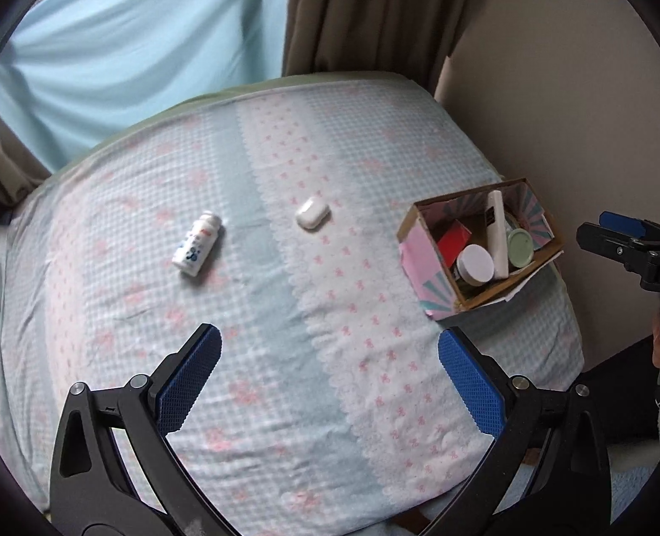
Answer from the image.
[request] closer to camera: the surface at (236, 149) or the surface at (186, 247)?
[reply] The surface at (186, 247).
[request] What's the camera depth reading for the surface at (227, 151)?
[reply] 0.485 m.
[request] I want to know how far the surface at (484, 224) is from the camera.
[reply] 0.466 m.
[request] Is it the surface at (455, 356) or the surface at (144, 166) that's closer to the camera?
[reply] The surface at (455, 356).
